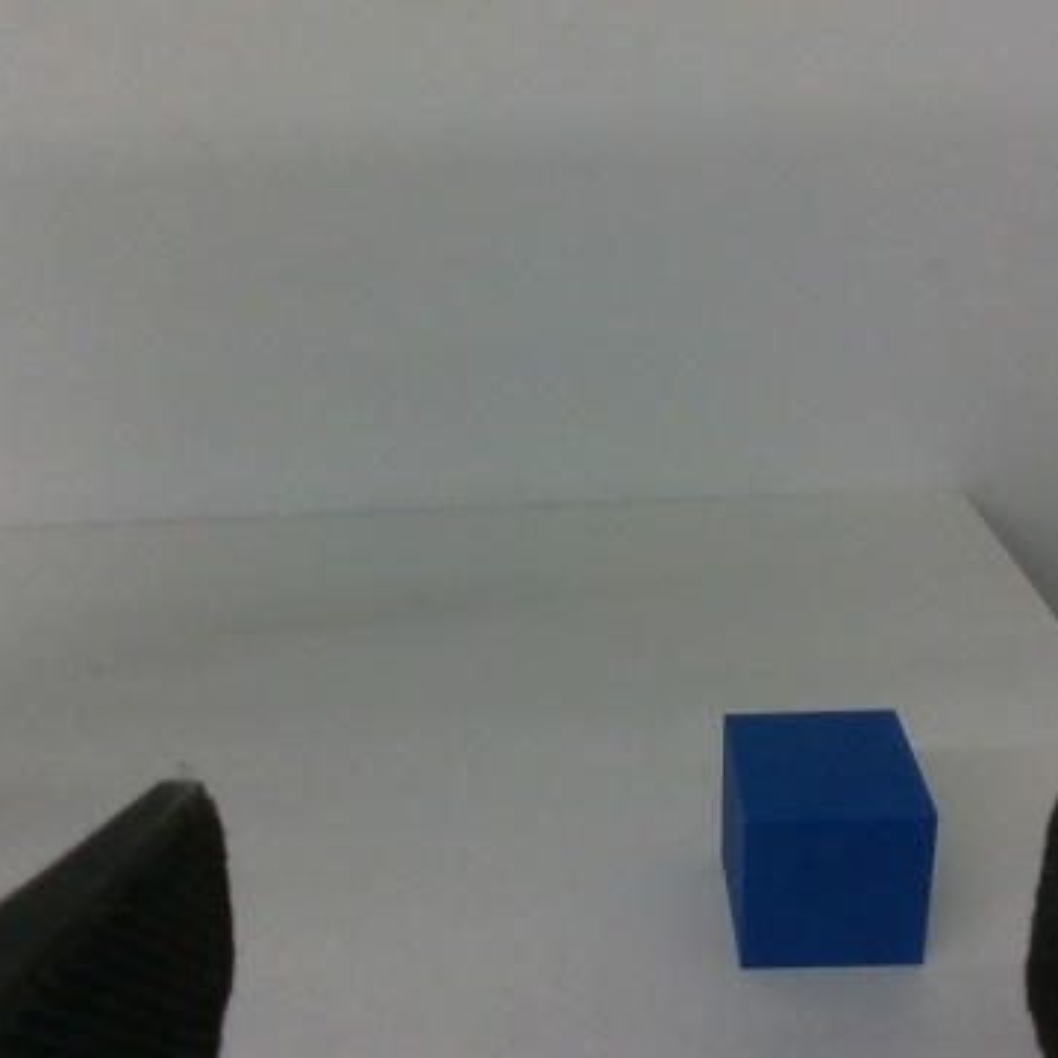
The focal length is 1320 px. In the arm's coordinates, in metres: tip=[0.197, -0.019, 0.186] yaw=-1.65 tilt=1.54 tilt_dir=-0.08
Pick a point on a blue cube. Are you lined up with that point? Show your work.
Blue cube: at (827, 839)
Where the gripper would land if it went straight down: below the picture
Gap right in the picture ≈ 0.057 m
Gap up in the picture ≈ 0.191 m
Picture right, in the arm's axes = (cos(yaw), sin(yaw)) = (cos(-1.65), sin(-1.65)) = (-0.079, -0.997)
Picture up, in the arm's axes = (-sin(yaw), cos(yaw)) = (0.997, -0.079)
Move = gap right × picture right + gap up × picture up = 0.057 × (-0.079, -0.997) + 0.191 × (0.997, -0.079) = (0.186, -0.072) m
Goal = tip + move = (0.197, -0.019) + (0.186, -0.072) = (0.383, -0.091) m
Distance to move = √(0.186² + (-0.072)²) = 0.199 m
Lined up (within 0.02 m)? 0.199 ≥ 0.02, so no
